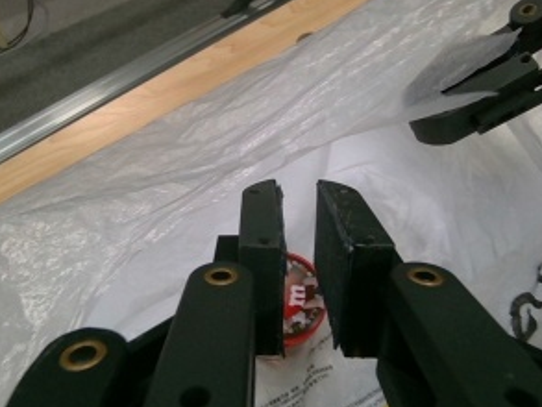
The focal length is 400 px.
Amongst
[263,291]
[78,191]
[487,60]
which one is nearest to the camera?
[263,291]

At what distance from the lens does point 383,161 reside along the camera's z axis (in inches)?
17.14

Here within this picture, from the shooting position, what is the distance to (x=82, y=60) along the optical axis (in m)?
1.47

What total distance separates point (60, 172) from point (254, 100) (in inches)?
8.80

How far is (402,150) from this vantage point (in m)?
0.44

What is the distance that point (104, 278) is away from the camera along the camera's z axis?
1.124 feet

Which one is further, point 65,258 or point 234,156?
point 234,156

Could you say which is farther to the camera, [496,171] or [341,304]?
[496,171]

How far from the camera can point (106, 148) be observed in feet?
1.38

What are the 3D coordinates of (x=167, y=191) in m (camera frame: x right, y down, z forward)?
(-0.102, -0.012, 0.393)

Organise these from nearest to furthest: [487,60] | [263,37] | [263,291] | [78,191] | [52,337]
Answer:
[263,291], [487,60], [52,337], [78,191], [263,37]

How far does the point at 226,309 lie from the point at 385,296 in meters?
0.03

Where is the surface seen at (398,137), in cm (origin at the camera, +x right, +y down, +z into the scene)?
(14.0, -7.2, 44.8)

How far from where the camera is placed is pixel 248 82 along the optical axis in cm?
47.9

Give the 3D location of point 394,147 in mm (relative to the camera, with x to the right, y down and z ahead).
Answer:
(135, -61, 443)

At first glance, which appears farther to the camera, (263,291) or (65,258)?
(65,258)

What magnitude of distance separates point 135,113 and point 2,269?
0.699ft

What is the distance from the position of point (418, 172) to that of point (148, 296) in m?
0.30

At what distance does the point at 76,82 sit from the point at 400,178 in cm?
135.8

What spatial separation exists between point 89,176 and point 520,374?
40.9 centimetres

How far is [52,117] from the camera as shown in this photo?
17.71 inches

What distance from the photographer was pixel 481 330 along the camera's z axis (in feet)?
0.20

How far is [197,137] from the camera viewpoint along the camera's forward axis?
1.417ft
